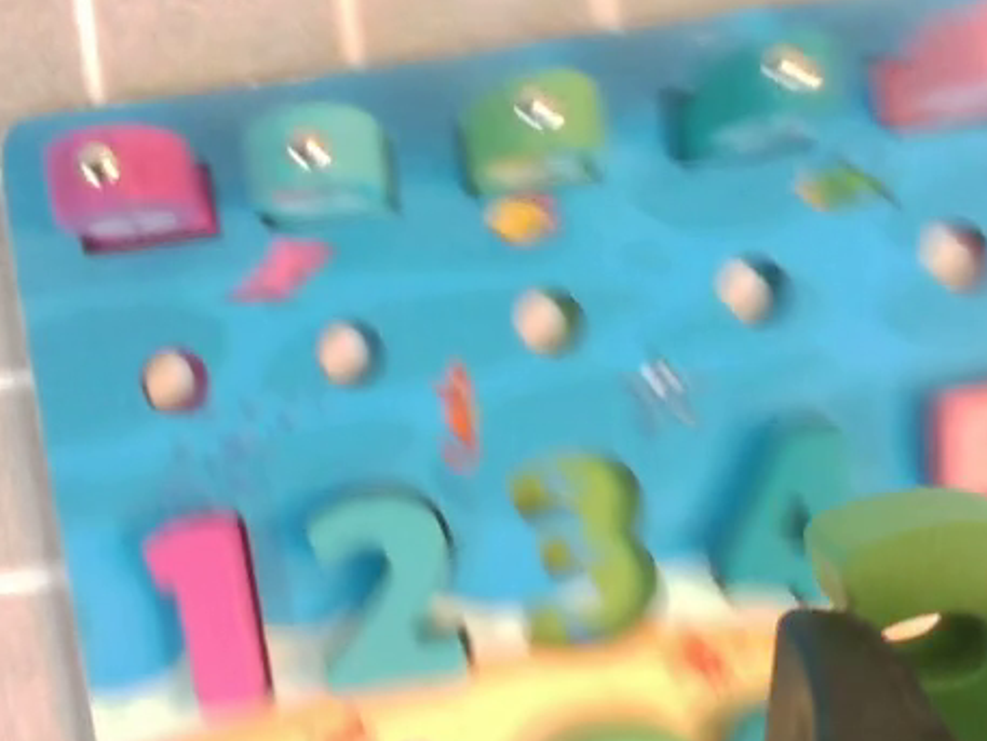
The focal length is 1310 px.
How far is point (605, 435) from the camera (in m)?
0.248
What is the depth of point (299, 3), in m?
0.263
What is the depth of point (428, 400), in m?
0.245
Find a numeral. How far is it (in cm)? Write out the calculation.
Pixel: (195, 554)
Edge pixels: (188, 520), (234, 704)
Apparent span = sqrt((234 - 188)^2 + (704 - 520)^2) = 190 px
Actual span ≈ 3.5 cm
Distance = focal length * actual span / apparent span = 1310 * 3.5 / 190 = 24.1 cm
